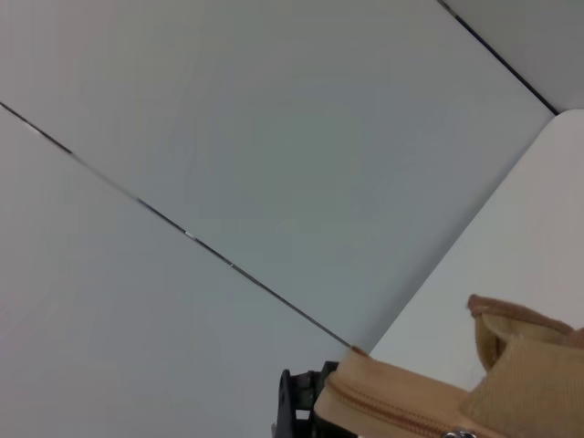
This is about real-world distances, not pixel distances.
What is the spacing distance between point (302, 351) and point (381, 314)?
4.50 inches

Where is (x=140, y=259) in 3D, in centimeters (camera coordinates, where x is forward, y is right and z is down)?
(64.2, -18.2, 4.5)

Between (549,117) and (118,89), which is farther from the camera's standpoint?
(549,117)

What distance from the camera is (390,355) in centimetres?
67.0

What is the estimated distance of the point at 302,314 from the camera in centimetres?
70.4

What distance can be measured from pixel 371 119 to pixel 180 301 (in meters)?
0.316

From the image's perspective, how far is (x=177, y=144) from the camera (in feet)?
2.026

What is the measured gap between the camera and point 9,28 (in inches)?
21.74

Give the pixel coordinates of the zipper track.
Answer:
(392, 413)

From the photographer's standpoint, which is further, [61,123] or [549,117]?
[549,117]

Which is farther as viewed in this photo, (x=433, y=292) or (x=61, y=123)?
(x=433, y=292)

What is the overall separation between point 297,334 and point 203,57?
0.354m

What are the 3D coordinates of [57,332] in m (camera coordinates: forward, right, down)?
(0.644, -0.278, 0.129)

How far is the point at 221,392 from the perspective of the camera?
2.314 ft

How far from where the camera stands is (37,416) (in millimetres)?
665

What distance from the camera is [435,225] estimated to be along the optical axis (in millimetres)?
706

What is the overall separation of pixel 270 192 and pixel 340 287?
0.155 metres

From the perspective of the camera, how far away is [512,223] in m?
0.633
